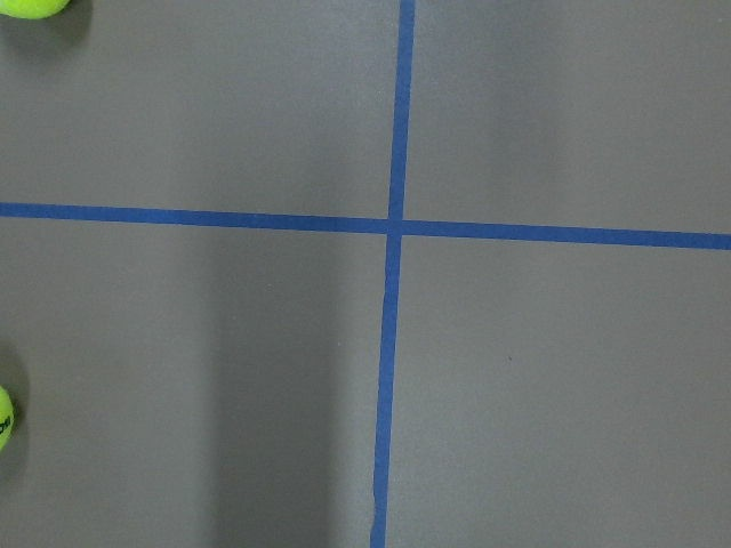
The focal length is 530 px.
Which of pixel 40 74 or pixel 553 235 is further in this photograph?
pixel 40 74

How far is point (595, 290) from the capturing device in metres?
0.35

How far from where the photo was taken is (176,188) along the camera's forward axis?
365 millimetres

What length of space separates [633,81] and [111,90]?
353 mm

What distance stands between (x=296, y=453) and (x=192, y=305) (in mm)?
125

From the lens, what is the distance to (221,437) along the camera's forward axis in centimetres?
36.5

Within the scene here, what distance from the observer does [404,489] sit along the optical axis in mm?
357

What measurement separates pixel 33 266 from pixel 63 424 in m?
0.11

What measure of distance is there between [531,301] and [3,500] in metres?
0.40

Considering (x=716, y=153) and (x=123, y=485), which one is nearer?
(x=716, y=153)

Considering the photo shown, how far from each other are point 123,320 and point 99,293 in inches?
0.99

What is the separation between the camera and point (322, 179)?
35.8cm

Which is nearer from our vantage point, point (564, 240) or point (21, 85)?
point (564, 240)

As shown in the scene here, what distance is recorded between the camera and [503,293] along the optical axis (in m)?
0.35

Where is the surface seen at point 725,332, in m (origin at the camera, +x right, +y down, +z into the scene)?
(0.235, 0.040, 0.342)

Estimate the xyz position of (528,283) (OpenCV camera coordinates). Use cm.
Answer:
(10.8, 0.8, 35.0)

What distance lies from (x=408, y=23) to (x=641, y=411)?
301 millimetres

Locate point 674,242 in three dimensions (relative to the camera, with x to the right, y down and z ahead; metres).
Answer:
(0.201, -0.019, 0.343)

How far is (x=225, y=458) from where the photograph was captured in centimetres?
36.5

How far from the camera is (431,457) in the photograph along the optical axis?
0.36 m

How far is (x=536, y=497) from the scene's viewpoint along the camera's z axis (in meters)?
0.35
